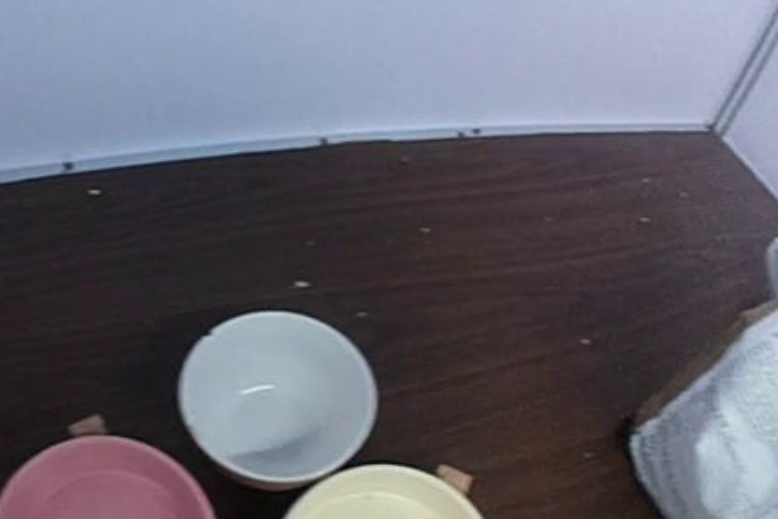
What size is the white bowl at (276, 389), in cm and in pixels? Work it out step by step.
Real size ≈ 11.1 cm
Edge pixels: (215, 459), (339, 335)
Size in pixels = √((339 − 215)² + (459 − 335)²) = 175 px
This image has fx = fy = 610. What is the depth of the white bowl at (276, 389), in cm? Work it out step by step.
Distance = focal length × real size / size in pixels = 610 × 11.1 / 175 = 38.7 cm
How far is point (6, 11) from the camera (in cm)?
42.6
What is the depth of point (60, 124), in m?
0.525
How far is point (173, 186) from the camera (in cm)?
54.6
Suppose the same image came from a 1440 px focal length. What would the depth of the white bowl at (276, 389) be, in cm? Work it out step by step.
Distance = focal length × real size / size in pixels = 1440 × 11.1 / 175 = 91.3 cm
